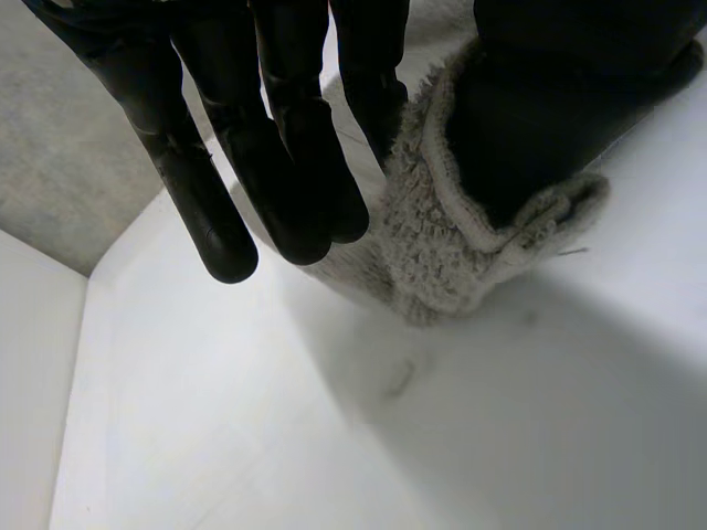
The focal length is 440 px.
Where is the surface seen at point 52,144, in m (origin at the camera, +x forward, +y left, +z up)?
(0.561, 0.395, 0.163)

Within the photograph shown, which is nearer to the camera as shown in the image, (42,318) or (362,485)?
(362,485)

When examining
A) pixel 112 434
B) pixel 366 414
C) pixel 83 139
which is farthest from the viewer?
pixel 83 139

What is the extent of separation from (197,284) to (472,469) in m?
0.283

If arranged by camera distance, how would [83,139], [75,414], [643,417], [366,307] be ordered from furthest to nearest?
1. [83,139]
2. [75,414]
3. [366,307]
4. [643,417]

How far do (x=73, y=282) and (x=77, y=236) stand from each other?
76mm

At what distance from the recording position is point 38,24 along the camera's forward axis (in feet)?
1.669

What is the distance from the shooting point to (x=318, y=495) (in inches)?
6.47

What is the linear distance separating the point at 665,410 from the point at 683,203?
0.223ft

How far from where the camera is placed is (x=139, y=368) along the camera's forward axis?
1.113 feet

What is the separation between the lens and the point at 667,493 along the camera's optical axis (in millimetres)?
103

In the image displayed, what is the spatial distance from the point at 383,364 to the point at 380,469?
0.041 meters

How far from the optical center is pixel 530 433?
0.128 metres

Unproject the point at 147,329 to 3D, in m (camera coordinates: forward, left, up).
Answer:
(0.372, 0.178, -0.052)

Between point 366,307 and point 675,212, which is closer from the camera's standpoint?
point 675,212

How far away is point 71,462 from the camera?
32.7cm

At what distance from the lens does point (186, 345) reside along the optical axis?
309 millimetres

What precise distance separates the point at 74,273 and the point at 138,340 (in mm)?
316

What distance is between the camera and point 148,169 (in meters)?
0.622

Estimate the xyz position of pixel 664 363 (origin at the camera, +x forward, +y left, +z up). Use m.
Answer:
(0.117, -0.085, -0.026)

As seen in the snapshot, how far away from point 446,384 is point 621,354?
5.6cm

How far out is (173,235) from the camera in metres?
0.470

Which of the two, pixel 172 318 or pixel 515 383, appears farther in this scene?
pixel 172 318
